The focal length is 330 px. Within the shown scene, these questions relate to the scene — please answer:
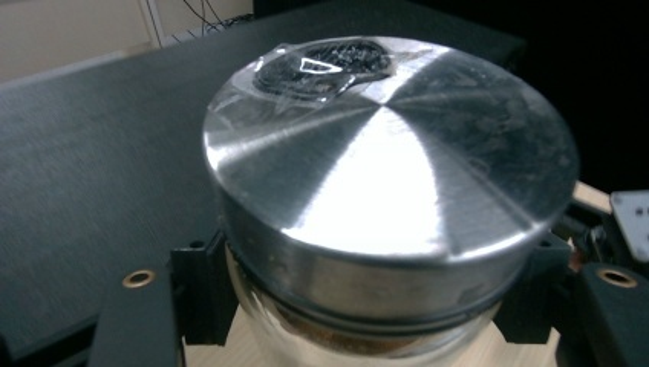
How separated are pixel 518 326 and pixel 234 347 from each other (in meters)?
0.283

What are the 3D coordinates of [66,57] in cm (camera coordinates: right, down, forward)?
(-91.7, -44.9, 117.5)

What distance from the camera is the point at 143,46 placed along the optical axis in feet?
4.449

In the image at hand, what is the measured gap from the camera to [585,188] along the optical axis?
0.452 m

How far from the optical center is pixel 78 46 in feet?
3.891

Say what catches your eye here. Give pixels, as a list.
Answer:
- brushed metal lid (391, 146)

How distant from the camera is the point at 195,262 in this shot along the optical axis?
0.235 ft

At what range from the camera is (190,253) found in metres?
0.072

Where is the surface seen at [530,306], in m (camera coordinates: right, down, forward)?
(0.047, 0.028, 0.074)

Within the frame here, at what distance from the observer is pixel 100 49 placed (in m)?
1.239

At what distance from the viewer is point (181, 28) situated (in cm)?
143.5

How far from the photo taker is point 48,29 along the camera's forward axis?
1.099m
